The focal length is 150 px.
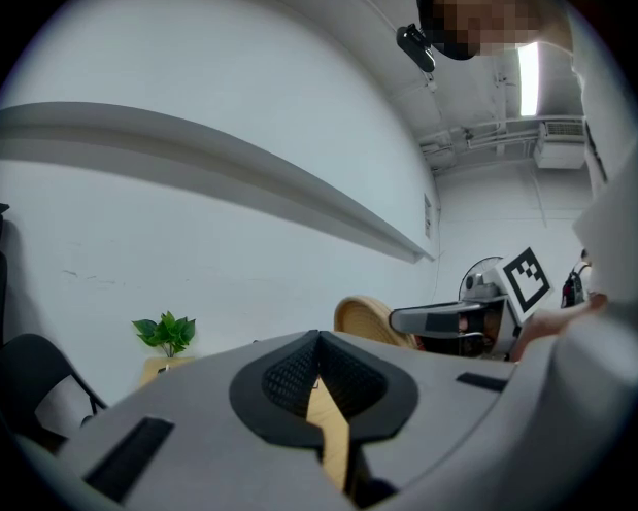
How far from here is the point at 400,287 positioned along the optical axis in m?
1.582

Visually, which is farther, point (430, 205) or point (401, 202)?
point (430, 205)

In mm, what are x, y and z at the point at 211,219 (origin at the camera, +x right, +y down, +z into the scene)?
(-384, -127, 485)

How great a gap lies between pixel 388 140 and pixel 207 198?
142.1 centimetres

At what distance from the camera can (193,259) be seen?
17.73 inches

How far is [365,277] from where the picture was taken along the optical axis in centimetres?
111.3

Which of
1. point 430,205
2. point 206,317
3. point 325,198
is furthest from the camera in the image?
point 430,205

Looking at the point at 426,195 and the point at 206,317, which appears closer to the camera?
the point at 206,317

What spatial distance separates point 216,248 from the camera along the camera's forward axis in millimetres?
502

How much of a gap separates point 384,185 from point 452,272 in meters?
2.178

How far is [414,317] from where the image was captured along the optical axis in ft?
0.488

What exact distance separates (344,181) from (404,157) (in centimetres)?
121.1

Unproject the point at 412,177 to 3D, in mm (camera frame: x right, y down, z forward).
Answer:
(1050, -870, 1476)

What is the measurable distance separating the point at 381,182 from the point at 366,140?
0.301 m

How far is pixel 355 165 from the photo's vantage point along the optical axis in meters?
0.758

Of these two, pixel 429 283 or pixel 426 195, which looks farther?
pixel 429 283

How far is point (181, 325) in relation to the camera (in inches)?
15.86

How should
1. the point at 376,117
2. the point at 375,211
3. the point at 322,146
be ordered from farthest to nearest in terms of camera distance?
the point at 376,117
the point at 375,211
the point at 322,146

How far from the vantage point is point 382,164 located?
986 millimetres

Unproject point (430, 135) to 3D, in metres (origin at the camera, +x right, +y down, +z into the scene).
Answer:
(1.639, -1.765, 1.644)

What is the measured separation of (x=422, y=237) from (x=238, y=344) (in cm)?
194.6

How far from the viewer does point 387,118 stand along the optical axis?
44.77 inches

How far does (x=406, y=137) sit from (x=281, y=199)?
192.1cm
